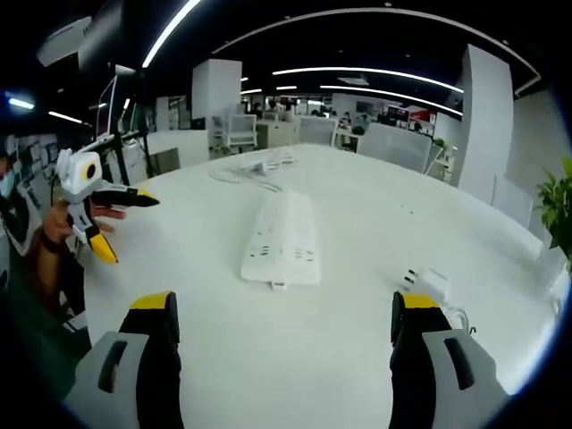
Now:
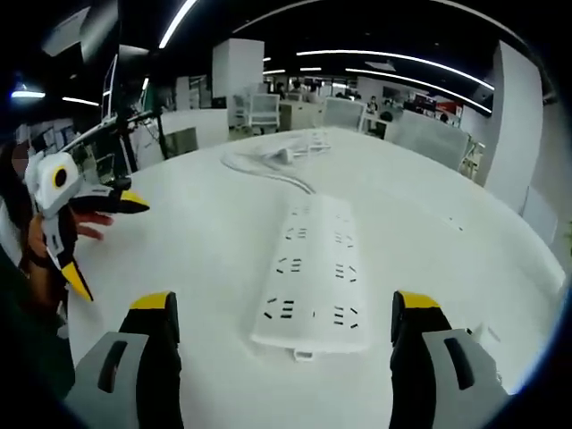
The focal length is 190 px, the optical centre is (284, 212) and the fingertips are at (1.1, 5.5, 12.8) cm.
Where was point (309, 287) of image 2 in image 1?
[276, 261]
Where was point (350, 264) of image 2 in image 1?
[310, 243]
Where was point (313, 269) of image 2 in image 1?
[279, 248]
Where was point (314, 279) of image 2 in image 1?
[280, 255]
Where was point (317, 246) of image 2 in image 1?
[283, 231]
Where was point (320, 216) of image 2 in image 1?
[286, 211]
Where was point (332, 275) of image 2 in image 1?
[295, 252]
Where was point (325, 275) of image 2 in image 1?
[289, 252]
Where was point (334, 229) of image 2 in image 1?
[298, 219]
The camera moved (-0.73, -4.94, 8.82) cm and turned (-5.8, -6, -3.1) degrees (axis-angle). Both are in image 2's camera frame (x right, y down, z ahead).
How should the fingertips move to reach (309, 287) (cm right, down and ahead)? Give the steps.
Same point in image 1: (276, 261)
Lens distortion: too large to triangulate
Estimated depth ≈ 14.5 cm
Right of the camera ≈ 2.0 cm
Down from the camera ≈ 6.1 cm
Offset = (right, down, depth) − fingertips = (2.0, 6.1, 14.5) − (1.1, 5.5, 12.8) = (0.9, 0.6, 1.7) cm
Between the fingers? no
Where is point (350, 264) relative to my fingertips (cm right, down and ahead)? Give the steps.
Same point in image 1: (310, 243)
Lens distortion: too large to triangulate
Estimated depth ≈ 17.0 cm
Right of the camera ≈ 6.3 cm
Down from the camera ≈ 4.9 cm
Offset = (right, down, depth) − fingertips = (6.3, 4.9, 17.0) − (1.1, 5.5, 12.8) = (5.2, -0.6, 4.2) cm
Between the fingers? no
